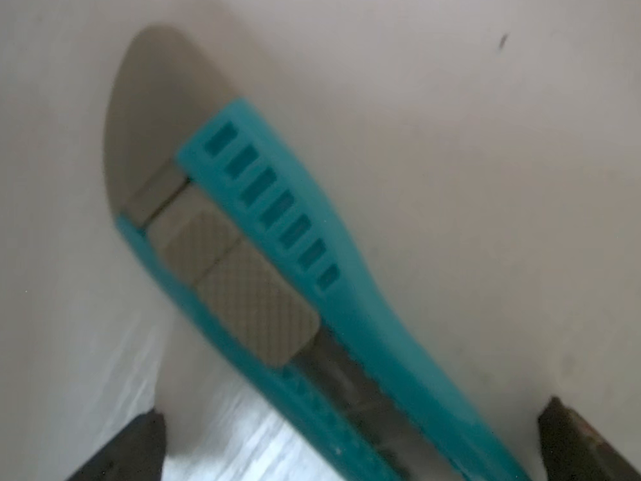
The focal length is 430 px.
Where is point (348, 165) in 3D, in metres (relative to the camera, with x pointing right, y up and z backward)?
(0.006, 0.015, -0.089)

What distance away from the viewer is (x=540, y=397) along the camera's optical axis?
0.325 feet

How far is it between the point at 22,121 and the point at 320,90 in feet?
0.200

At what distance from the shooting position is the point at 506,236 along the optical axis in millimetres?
91

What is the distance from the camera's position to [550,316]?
9.5cm

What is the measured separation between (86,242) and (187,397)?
3.9 cm

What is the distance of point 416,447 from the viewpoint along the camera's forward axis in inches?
3.52

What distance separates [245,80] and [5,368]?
81mm

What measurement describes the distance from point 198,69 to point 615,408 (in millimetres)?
114

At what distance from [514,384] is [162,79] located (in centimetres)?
9.7

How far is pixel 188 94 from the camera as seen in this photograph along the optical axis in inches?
3.33

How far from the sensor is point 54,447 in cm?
10.8

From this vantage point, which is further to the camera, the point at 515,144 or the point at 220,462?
the point at 220,462

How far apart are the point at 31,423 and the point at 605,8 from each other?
149mm

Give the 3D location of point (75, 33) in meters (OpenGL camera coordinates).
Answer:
(-0.048, 0.038, -0.085)

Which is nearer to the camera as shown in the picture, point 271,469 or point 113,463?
point 113,463

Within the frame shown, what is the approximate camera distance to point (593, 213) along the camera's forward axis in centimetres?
8.9

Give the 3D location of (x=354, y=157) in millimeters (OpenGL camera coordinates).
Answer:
(7, 16, -88)

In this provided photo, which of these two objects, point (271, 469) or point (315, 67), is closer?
point (315, 67)

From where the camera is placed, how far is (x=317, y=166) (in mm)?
89

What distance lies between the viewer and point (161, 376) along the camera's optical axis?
0.102m
